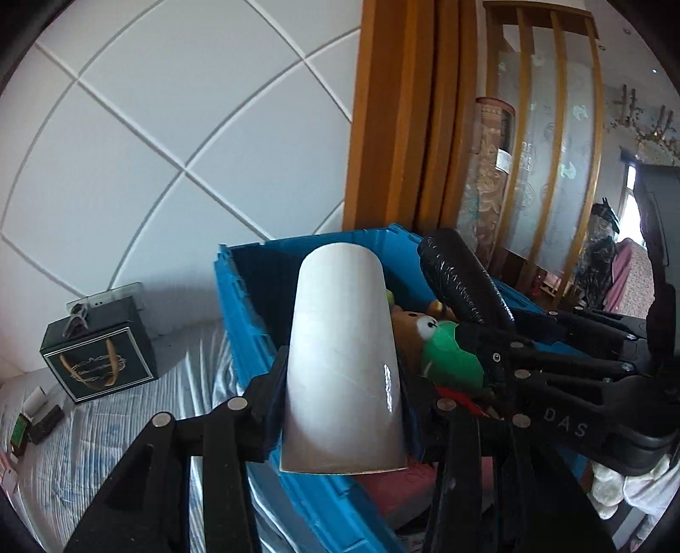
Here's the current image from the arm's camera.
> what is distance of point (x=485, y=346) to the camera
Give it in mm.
Roughly 102 millimetres.
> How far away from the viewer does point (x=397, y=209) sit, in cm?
Roughly 70.6 centimetres.
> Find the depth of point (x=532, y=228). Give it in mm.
Roughly 1021 millimetres.
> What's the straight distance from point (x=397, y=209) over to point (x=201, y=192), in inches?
Roughly 20.5 inches.
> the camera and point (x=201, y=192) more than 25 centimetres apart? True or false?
True.
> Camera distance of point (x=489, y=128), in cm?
Roughly 79.3 centimetres.
